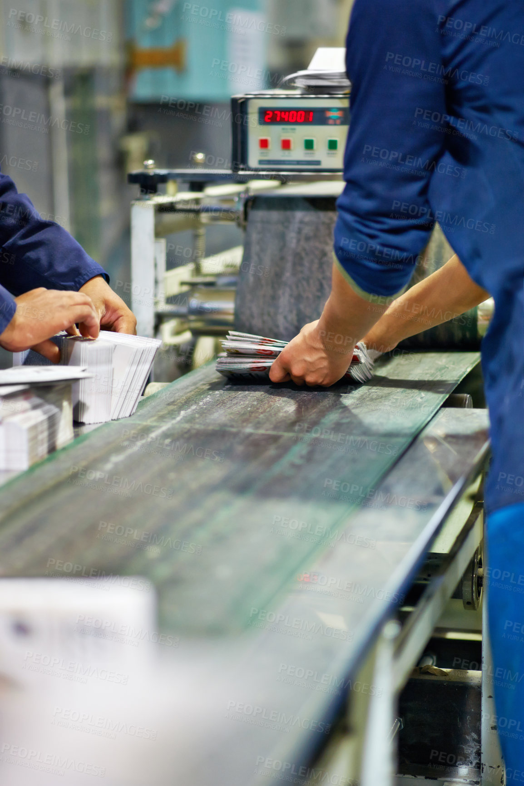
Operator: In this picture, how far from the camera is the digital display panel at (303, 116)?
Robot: 1.95 metres.
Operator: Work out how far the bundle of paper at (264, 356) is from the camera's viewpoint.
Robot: 1.64 metres.
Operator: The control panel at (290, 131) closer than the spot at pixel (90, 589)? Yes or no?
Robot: No.
